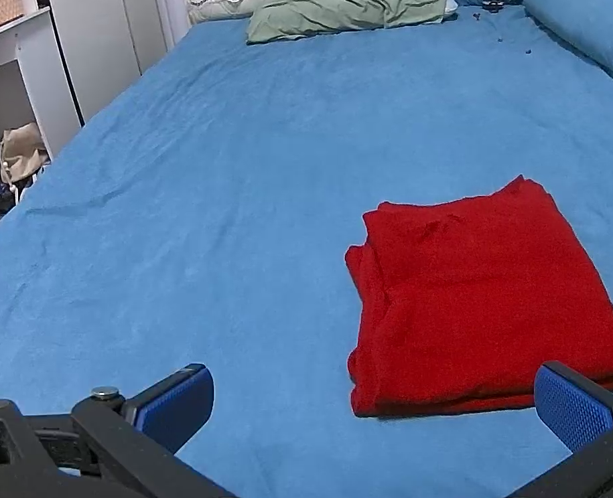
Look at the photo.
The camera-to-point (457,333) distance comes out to 365 mm.
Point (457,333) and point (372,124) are 501 mm apart.
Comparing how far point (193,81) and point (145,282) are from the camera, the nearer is point (145,282).
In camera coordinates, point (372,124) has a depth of 787 mm.
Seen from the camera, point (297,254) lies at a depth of 538 mm.
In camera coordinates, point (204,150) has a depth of 811 mm.
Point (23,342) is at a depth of 492 mm.
